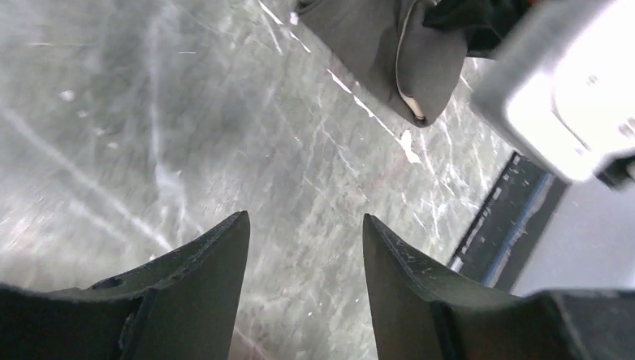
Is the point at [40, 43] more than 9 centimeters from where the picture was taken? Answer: yes
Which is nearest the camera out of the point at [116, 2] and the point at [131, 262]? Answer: the point at [116, 2]
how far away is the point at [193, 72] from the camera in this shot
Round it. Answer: roughly 19 centimeters
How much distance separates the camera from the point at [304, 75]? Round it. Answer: roughly 22 centimeters
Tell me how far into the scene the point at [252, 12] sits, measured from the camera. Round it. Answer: roughly 20 centimeters
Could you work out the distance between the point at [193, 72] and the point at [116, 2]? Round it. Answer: roughly 5 centimeters
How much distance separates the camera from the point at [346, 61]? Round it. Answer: roughly 24 centimeters
